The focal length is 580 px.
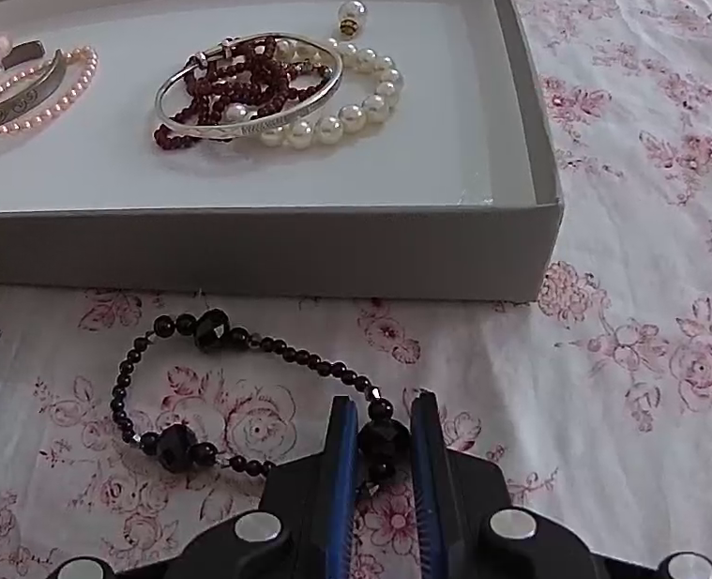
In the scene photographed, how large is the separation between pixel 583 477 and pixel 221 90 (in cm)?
16.8

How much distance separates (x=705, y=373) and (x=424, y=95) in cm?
13.5

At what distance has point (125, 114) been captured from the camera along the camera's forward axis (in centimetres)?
21.1

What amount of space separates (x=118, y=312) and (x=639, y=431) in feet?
0.456

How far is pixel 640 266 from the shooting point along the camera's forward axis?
5.97 inches

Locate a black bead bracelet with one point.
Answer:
[179,444]

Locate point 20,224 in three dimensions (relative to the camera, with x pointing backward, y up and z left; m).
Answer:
(-0.132, 0.016, 0.088)

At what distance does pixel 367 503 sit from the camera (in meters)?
0.118

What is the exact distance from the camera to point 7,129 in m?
0.205

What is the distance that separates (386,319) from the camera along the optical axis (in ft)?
0.481

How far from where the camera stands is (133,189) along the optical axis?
183 millimetres

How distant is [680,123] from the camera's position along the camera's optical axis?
7.54 inches

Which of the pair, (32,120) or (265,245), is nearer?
(265,245)

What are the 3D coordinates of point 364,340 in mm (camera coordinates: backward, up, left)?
(-144, -13, -2)

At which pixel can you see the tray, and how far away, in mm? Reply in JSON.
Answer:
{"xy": [151, 251], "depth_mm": 137}

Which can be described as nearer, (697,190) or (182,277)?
(182,277)

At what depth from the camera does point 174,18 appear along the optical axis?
25.9 centimetres

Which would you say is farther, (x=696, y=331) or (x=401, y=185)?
(x=401, y=185)

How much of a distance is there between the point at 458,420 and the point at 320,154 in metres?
0.099
